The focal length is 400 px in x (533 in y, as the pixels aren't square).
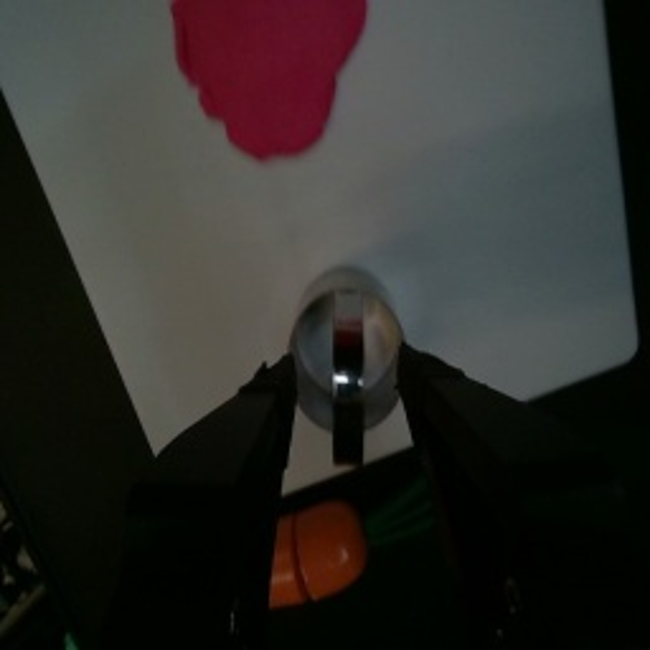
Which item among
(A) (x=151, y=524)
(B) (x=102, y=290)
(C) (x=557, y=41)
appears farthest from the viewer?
(B) (x=102, y=290)

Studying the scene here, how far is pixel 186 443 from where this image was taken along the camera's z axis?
8.8 cm

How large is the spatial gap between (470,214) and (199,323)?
0.152 metres

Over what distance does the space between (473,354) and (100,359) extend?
21.2 centimetres

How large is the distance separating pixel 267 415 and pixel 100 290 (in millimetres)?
162

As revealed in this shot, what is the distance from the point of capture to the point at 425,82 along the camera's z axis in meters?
0.190

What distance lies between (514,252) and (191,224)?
0.556 ft

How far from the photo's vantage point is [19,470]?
0.245 meters

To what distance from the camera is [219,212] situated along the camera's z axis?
0.206 meters

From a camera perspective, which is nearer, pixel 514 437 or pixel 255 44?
pixel 514 437

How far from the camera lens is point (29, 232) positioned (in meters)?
0.211

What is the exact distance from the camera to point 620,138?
192 millimetres

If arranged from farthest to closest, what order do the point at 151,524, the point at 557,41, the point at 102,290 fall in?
the point at 102,290
the point at 557,41
the point at 151,524

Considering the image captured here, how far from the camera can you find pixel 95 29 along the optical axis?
0.188 metres

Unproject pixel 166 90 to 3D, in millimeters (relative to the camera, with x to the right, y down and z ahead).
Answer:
(-78, -86, 193)

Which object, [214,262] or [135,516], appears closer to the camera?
[135,516]

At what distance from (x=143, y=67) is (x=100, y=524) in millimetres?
207

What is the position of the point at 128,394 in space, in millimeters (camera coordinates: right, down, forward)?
(-115, 31, 232)

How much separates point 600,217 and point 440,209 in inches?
3.24

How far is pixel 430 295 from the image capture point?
0.214 m

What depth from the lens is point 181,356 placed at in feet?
0.739

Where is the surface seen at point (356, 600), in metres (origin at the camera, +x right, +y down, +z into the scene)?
(0.022, 0.139, 0.267)

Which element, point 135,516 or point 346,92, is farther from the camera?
point 346,92
